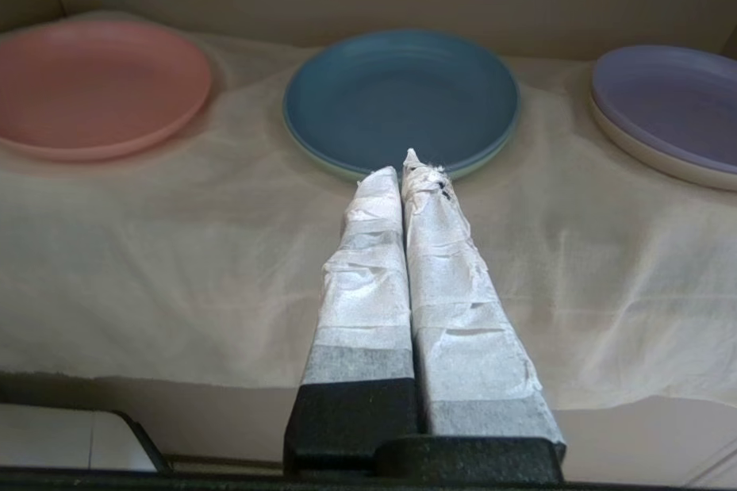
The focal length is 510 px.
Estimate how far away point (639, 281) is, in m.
0.361
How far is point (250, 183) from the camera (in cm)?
37.2
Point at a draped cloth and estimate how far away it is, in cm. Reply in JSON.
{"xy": [166, 270], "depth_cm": 35.7}
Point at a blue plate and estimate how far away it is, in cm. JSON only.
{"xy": [400, 97], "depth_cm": 43.2}
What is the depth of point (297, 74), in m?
0.429
